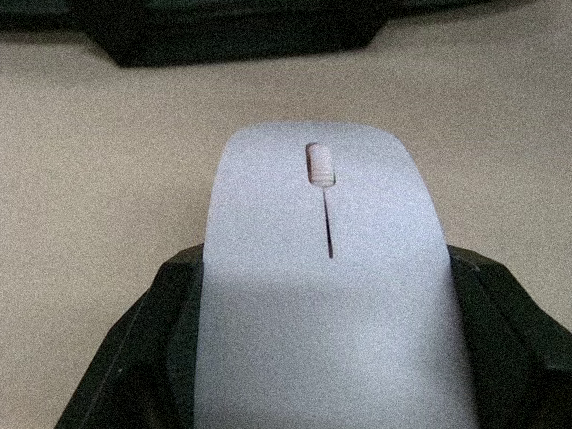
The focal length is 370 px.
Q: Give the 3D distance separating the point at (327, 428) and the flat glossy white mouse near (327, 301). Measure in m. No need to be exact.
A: 0.02
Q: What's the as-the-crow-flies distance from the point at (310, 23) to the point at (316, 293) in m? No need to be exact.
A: 0.16
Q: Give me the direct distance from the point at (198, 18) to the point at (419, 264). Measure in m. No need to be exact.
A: 0.17
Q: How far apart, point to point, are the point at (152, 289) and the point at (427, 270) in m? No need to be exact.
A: 0.06
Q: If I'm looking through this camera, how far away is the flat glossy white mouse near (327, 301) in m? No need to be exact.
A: 0.07
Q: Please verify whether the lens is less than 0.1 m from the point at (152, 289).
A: Yes.
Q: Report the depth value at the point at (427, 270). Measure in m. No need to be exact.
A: 0.08
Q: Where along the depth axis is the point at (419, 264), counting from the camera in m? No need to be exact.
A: 0.08
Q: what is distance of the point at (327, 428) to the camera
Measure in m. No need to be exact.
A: 0.07
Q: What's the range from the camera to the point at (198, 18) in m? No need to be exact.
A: 0.18
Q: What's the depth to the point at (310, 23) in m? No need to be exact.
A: 0.18
